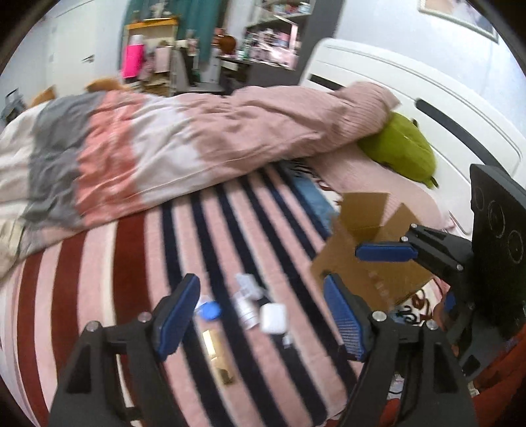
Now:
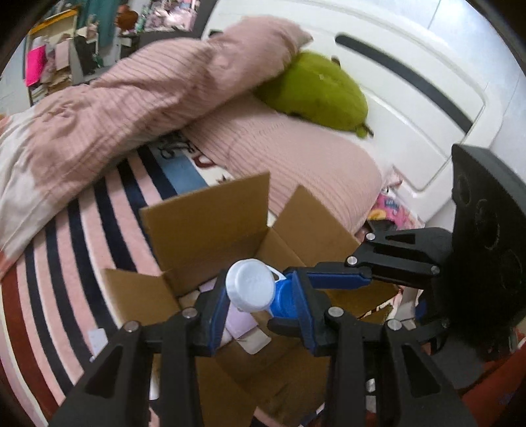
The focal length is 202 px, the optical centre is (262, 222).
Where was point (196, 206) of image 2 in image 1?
[361, 199]
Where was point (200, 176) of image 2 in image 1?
[323, 194]
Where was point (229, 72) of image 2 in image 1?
[349, 125]
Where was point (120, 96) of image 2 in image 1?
[280, 120]
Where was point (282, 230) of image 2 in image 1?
[389, 229]
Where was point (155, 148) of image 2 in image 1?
[286, 167]
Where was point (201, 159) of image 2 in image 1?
[321, 184]
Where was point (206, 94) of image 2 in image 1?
[333, 137]
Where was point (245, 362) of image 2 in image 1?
hidden
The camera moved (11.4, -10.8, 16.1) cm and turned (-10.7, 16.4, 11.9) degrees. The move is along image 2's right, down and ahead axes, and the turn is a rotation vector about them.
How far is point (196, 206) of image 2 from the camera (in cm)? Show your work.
Same point in image 1: (361, 199)
Lens distortion: too large to triangulate
Depth ≈ 16.4 cm
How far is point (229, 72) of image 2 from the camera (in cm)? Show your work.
Same point in image 1: (349, 125)
Lens distortion: too large to triangulate
Depth ≈ 34.5 cm
